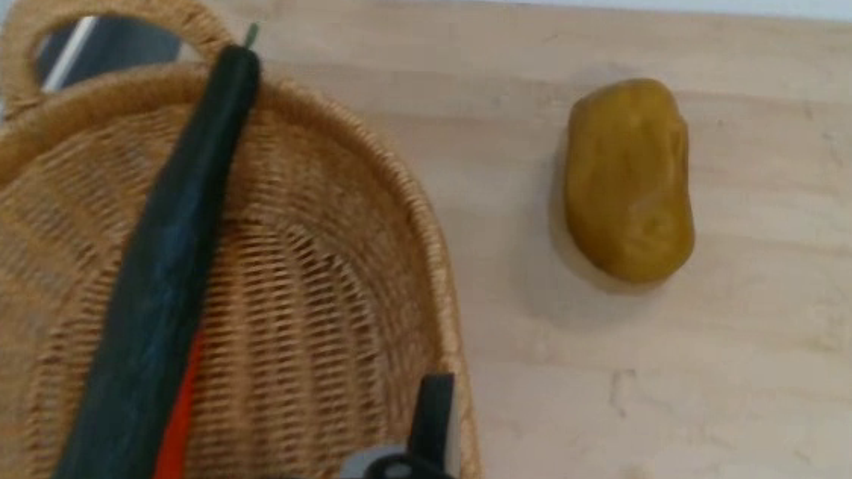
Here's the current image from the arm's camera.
Please work out how wide the brownish-yellow potato is. Give it in centimetres. Digits only. 5.3
depth from camera for the wicker basket
Give it in centimetres. Digits only. 43.3
Longest side of the brownish-yellow potato — how long (centimetres)? Digits only. 9.0
Where along the depth axis is the brownish-yellow potato, counting from the camera (centimetres)? Digits only. 38.4
